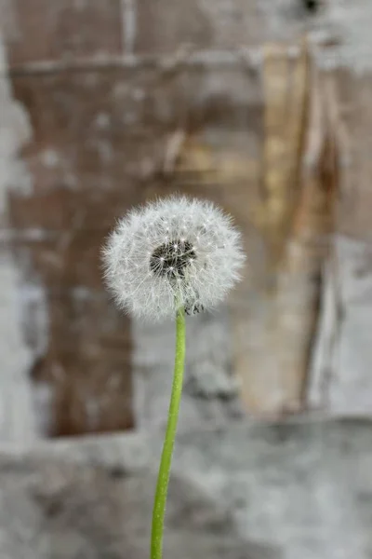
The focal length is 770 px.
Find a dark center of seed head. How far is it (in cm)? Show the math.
Position in the image: (172, 258)
Edges: (150, 268), (192, 248)
Size in the image = sqrt((192 - 150)^2 + (268 - 248)^2) = 47 px
True size: about 1.5 cm
Depth = focal length * true size / size in the image = 770 * 1.5 / 47 = 24.6 cm
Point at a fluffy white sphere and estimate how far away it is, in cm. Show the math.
Position in the image: (172, 258)
Edges: (105, 277), (239, 238)
Size in the image = sqrt((239 - 105)^2 + (277 - 238)^2) = 140 px
True size: about 4.5 cm
Depth = focal length * true size / size in the image = 770 * 4.5 / 140 = 24.8 cm
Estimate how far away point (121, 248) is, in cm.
25.6
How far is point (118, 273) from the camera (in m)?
0.256
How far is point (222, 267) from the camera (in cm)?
25.5
